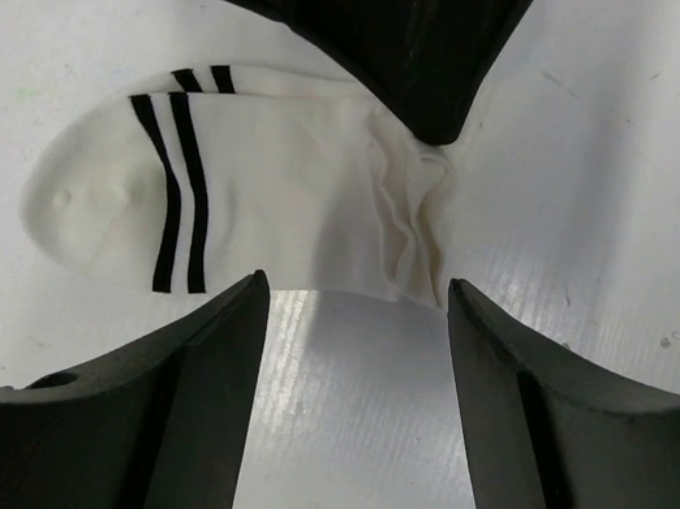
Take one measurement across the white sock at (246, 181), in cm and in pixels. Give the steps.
True size: about 17.0 cm
Edges: (36, 171), (447, 192)
Apparent size = sqrt((447 - 36)^2 + (192 - 171)^2) = 412 px
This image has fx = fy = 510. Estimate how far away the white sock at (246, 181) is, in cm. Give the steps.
Distance = focal length * true size / apparent size = 510 * 17.0 / 412 = 21.0 cm
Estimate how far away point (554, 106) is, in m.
0.20
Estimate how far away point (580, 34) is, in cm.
19.9
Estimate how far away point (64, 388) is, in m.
0.07
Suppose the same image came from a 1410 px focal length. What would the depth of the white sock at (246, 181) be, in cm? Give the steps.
Distance = focal length * true size / apparent size = 1410 * 17.0 / 412 = 58.2 cm
